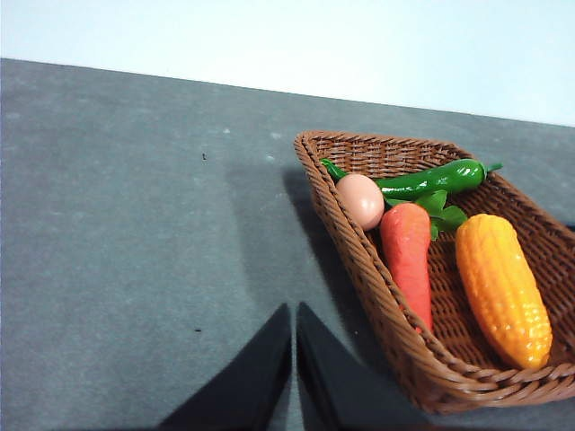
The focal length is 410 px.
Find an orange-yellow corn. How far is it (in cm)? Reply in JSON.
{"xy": [501, 291], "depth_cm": 26.9}
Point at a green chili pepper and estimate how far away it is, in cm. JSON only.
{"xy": [464, 174], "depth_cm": 39.6}
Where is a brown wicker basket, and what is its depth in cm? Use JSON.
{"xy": [447, 368], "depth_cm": 18.8}
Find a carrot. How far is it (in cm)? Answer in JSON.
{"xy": [404, 226], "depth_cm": 31.9}
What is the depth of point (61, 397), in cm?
21.1
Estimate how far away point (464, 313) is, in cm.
30.2
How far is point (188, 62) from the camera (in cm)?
67.2
